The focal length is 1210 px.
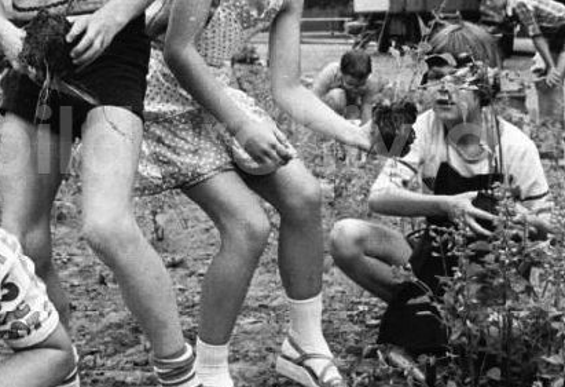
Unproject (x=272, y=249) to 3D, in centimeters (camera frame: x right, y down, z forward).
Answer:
(-4, 26, 549)

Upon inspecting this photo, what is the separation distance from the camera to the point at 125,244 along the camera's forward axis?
279 centimetres

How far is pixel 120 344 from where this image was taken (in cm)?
406

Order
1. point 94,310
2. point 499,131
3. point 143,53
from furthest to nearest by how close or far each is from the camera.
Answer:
1. point 94,310
2. point 499,131
3. point 143,53

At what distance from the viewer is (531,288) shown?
10.2 ft

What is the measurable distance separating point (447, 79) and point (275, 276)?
1941mm

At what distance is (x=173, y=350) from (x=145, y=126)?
0.64 metres

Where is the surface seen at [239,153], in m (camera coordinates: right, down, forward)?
(-0.11, -0.10, 3.11)

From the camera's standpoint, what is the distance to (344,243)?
12.2 ft

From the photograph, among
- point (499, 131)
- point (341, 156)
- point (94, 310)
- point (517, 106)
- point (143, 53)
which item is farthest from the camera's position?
point (517, 106)

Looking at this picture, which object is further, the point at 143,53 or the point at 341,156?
the point at 341,156

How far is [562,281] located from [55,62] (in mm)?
1383

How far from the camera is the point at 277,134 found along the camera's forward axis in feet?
9.99

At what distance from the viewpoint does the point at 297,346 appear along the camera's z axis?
3456mm

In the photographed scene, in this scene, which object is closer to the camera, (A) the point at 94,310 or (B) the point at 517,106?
(A) the point at 94,310

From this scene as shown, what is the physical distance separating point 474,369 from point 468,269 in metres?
0.32

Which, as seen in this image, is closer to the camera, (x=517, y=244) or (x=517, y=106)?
(x=517, y=244)

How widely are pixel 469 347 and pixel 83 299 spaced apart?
197 centimetres

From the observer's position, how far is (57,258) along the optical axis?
532 centimetres

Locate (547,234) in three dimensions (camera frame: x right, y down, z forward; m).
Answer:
(0.70, 0.11, 3.26)

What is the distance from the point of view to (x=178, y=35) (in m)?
3.00

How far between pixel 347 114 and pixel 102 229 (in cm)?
500

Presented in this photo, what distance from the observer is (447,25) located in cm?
377
